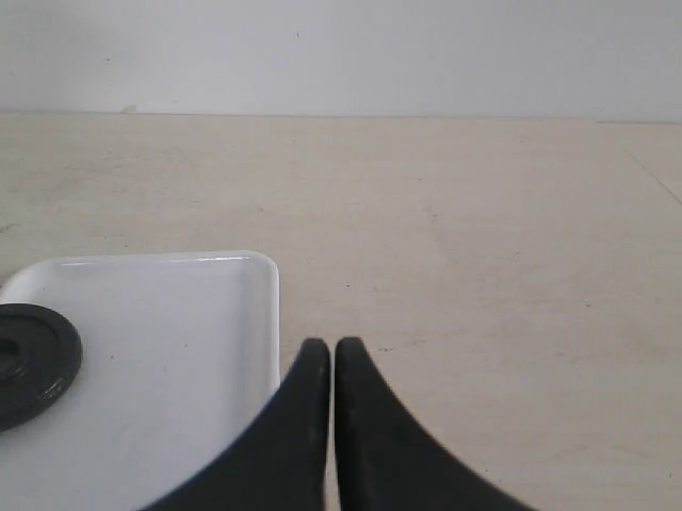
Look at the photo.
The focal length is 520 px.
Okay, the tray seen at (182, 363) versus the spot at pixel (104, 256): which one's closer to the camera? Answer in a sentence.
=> Comparing the tray seen at (182, 363) and the spot at pixel (104, 256), the smaller distance from the camera belongs to the tray seen at (182, 363).
